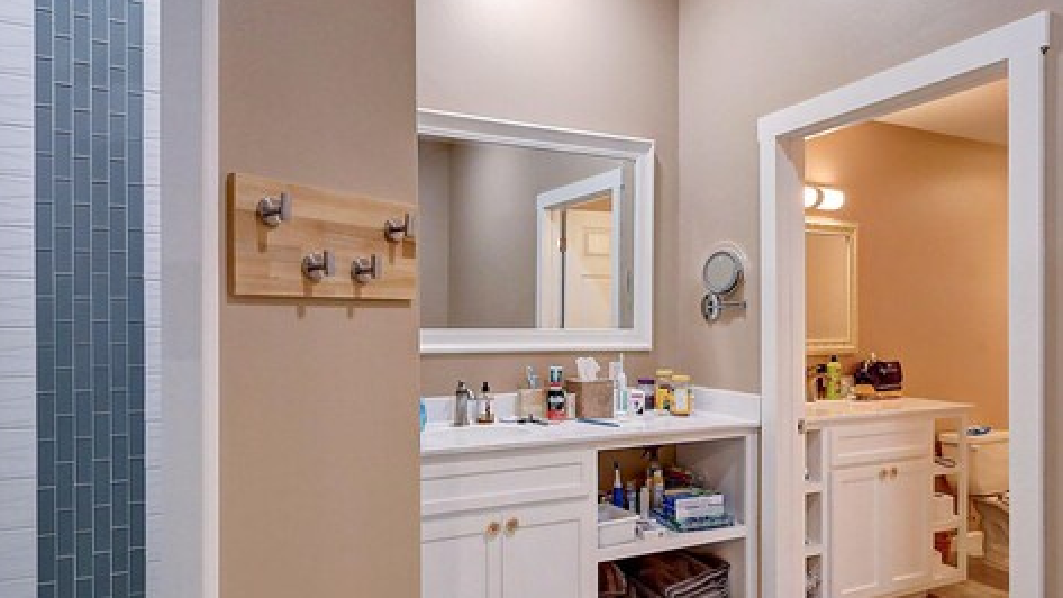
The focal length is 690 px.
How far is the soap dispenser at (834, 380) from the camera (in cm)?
339.8
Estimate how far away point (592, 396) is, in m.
2.681
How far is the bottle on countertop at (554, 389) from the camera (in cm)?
263.5
